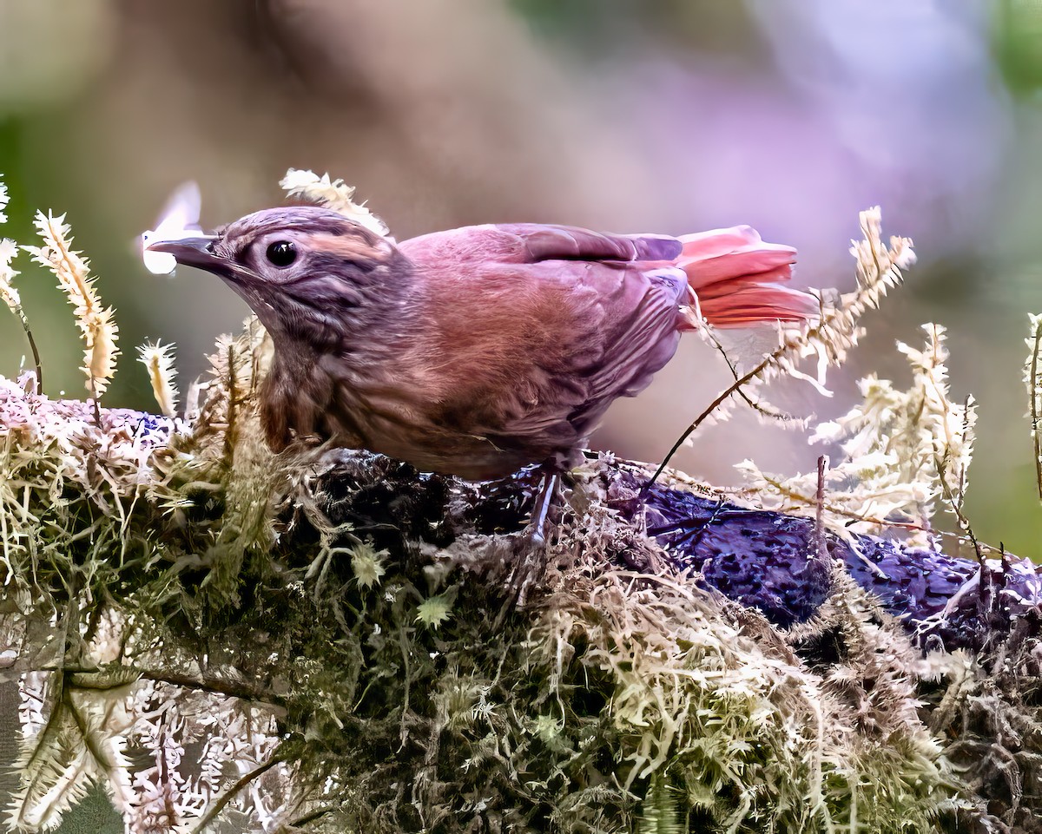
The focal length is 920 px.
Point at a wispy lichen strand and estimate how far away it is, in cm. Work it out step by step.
Pixel: (820, 331)
Endpoints: (653, 479), (907, 239)
Size in pixels = sqrt((907 - 653)^2 + (479 - 239)^2) = 349 px
True size: about 8.9 cm
Distance = focal length * true size / size in pixels = 920 * 8.9 / 349 = 23.5 cm
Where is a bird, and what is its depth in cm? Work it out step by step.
Pixel: (476, 330)
Endpoints: (148, 246), (814, 314)
Size in pixels = sqrt((814 - 148)^2 + (314 - 246)^2) = 669 px
True size: about 16.2 cm
Distance = focal length * true size / size in pixels = 920 * 16.2 / 669 = 22.3 cm
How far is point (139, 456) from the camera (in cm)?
22.8
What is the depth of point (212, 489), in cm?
22.3
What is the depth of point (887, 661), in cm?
22.0
